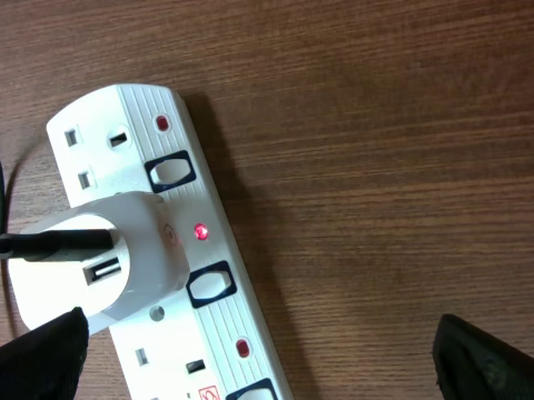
Operator: Are you pointing at the red light at column 200, row 232 closely enough that the miss is under 5 cm? Write 1 for yes and 0 for no.
Robot: 1
Operator: Tell me the distance from the camera to the red light at column 200, row 232. Round it.
Robot: 16 cm
